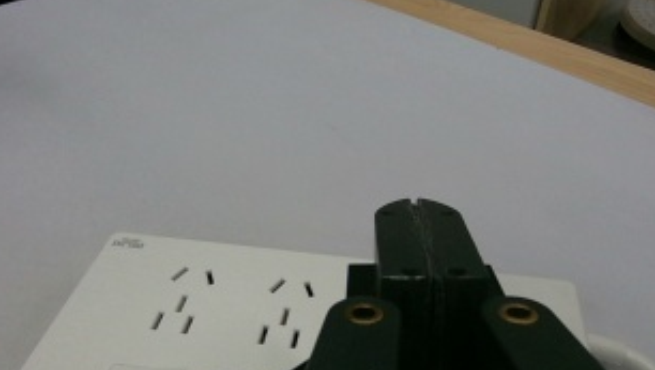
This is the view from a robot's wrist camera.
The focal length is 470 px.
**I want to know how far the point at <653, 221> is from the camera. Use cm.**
Around 24 cm.

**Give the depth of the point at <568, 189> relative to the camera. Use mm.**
The camera is 261 mm from the point at <568, 189>.

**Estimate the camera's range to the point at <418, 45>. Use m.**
It's roughly 0.39 m from the lens.

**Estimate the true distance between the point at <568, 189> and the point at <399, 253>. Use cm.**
I'd say 22 cm.

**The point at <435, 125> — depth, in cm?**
Its depth is about 31 cm.

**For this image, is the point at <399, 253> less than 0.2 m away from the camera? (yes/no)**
yes

